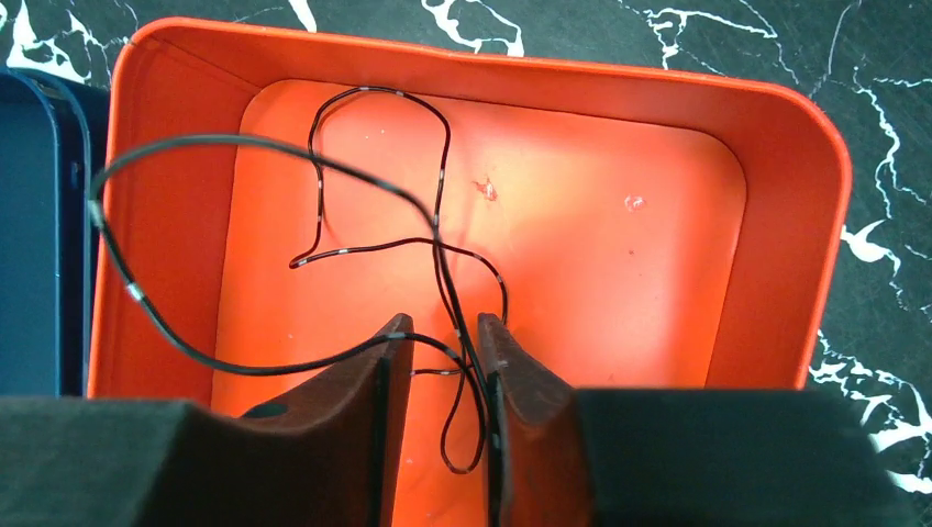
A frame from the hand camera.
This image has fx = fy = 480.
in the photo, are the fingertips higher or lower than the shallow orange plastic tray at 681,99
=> Lower
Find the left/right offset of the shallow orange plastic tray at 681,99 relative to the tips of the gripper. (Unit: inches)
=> Right by 2.5 inches
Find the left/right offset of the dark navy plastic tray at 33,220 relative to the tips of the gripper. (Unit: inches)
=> Left by 6.9 inches
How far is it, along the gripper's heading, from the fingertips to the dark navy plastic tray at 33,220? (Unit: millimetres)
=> ~64 millimetres
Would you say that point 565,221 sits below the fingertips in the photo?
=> No
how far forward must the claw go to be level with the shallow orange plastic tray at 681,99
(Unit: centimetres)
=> ~2.7 centimetres
